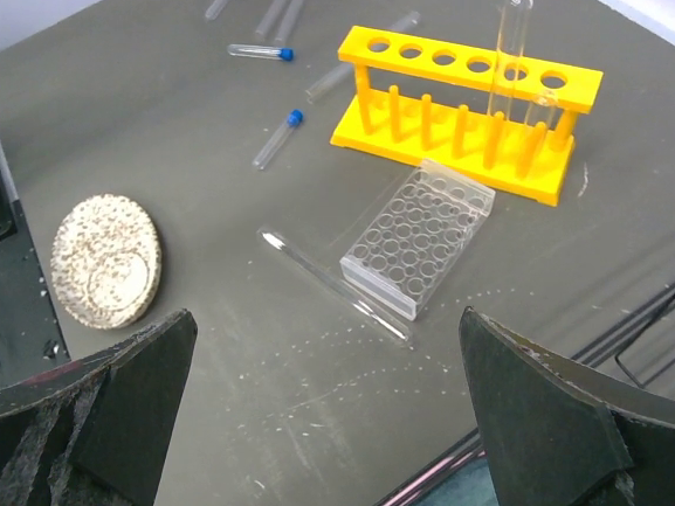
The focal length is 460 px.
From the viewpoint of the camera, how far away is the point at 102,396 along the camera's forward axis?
91 mm

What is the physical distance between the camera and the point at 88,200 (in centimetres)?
50.7

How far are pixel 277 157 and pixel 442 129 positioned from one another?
179mm

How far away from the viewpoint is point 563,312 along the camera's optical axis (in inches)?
15.12

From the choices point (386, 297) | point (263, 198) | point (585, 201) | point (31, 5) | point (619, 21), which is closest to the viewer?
point (386, 297)

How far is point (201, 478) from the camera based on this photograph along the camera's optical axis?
1.195ft

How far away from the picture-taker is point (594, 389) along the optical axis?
3.34 inches

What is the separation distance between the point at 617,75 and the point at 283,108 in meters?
0.369

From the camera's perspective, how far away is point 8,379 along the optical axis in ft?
1.395

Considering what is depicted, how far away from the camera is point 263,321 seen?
1.377 ft

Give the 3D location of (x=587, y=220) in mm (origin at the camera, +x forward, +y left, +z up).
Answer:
(420, -231, 30)

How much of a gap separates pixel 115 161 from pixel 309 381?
35.7 centimetres

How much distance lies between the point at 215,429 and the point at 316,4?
1.792 feet

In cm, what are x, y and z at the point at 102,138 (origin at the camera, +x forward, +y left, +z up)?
(56.2, 28.9, 14.1)

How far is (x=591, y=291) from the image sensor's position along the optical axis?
389 millimetres

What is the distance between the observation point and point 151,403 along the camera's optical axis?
11.5 centimetres

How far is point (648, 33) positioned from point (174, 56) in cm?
57.6

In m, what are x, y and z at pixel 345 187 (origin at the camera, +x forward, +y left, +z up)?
(0.476, -0.008, 0.068)

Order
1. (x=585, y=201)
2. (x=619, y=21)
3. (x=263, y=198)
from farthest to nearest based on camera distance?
(x=619, y=21) → (x=263, y=198) → (x=585, y=201)

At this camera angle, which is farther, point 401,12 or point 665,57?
point 401,12

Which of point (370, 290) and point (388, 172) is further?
point (388, 172)

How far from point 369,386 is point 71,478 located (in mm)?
317
